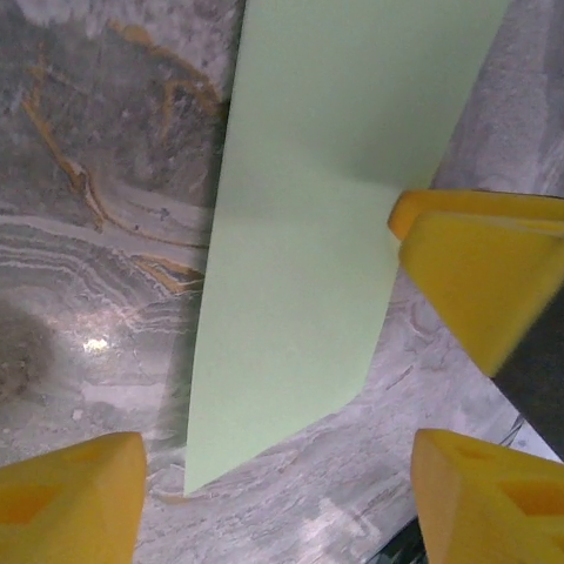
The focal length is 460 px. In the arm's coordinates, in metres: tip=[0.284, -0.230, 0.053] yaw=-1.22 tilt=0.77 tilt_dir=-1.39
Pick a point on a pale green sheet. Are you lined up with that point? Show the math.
Pale green sheet: at (351, 88)
Going straight down, the gripper lands at: (168, 360)
Gap right in the image: about 0.063 m
Gap up in the image: about 0.058 m
Image right, in the arm's axes = (cos(yaw), sin(yaw)) = (cos(-1.22), sin(-1.22)) = (0.344, -0.939)
Image up, in the arm's axes = (-sin(yaw), cos(yaw)) = (0.939, 0.344)
Move = gap right * image right + gap up * image up = 0.063 * (0.344, -0.939) + 0.058 * (0.939, 0.344) = (0.076, -0.039) m
Target = tip + move = (0.284, -0.230) + (0.076, -0.039) = (0.360, -0.269) m
Distance to move = sqrt(0.076^2 + (-0.039)^2) = 0.085 m
Lined up (within 0.02 m)? 0.085 >= 0.02, so no
